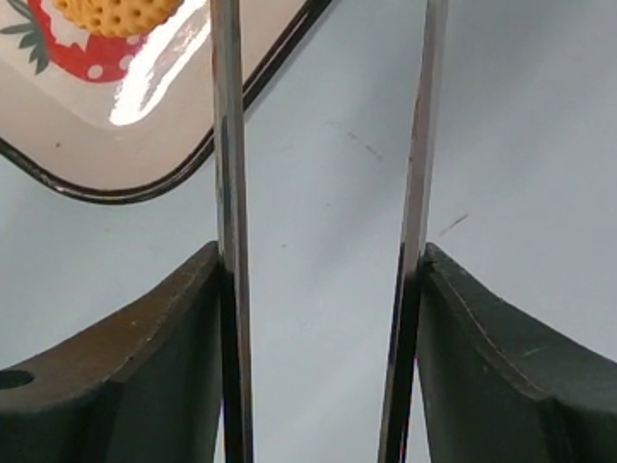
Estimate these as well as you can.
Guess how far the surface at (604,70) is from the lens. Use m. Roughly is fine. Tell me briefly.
The range from the camera to the surface at (604,70) is 0.22 m.
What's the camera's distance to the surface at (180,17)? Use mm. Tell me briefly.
The camera is separated from the surface at (180,17) by 224 mm.
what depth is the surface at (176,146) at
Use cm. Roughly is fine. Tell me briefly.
Along the camera's viewing axis, the surface at (176,146) is 24 cm out.
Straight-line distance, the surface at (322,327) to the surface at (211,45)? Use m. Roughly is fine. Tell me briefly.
The estimated distance from the surface at (211,45) to the surface at (322,327) is 0.12 m.
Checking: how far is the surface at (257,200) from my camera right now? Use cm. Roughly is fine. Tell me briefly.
The surface at (257,200) has a depth from the camera of 25 cm.
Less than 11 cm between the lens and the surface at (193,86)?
no
